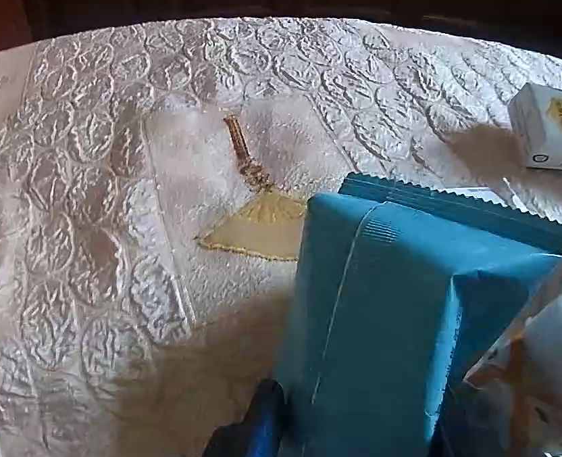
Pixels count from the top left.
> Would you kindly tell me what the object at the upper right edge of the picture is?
A small whitish box
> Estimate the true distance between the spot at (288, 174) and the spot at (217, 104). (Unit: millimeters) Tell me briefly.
They're about 73 mm apart.
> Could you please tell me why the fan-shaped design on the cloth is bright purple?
The fan-shaped design is actually gold or yellowish, not purple.
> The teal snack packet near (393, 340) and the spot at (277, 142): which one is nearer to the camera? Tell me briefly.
The teal snack packet near (393, 340) is nearer the lens.
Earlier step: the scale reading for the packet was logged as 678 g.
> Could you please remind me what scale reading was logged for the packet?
678 g
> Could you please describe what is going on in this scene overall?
A gripper at the bottom of the view appears to be holding a sealed, glossy packet over a pale, textured cloth. The cloth has a raised pattern and a gold fan-shaped design with a tassel-like top. A small pale box sits near the right edge, and the area beyond the cloth is dark.
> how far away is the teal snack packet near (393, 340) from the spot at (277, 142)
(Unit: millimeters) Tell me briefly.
approx 157 mm
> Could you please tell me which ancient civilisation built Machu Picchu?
The Inca
